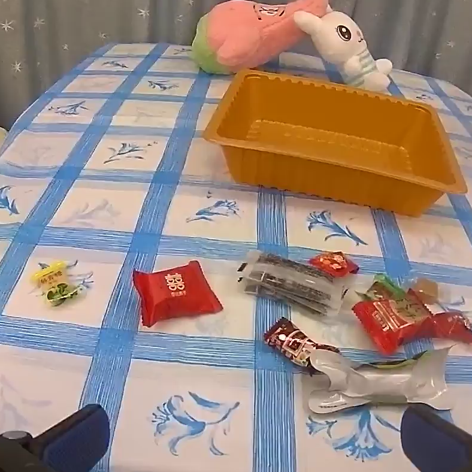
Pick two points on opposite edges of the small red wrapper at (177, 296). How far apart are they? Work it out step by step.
Physical span ≈ 3.7 cm
Edge pixels: (171, 268), (182, 316)
Apparent span = √((182 − 171)² + (316 − 268)²) = 49 px
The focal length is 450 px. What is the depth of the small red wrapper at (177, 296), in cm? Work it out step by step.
Distance = focal length × physical span ÷ apparent span = 450 × 3.7 ÷ 49 = 34.0 cm
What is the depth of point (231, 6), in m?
0.633
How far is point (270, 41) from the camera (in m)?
0.649
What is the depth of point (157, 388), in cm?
29.6
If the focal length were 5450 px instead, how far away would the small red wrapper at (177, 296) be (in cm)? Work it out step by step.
Distance = focal length × physical span ÷ apparent span = 5450 × 3.7 ÷ 49 = 411.5 cm
